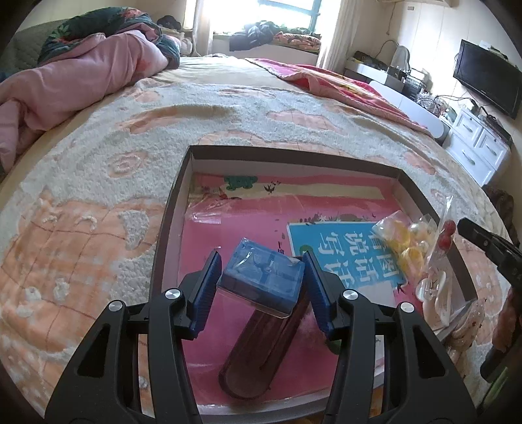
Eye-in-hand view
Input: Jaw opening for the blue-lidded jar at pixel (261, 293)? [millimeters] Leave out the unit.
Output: 40
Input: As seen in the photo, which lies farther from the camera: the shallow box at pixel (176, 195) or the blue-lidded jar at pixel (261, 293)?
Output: shallow box
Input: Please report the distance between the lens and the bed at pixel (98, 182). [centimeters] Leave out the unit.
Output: 19.5
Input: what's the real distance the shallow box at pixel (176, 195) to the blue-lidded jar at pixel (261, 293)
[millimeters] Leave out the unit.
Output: 104
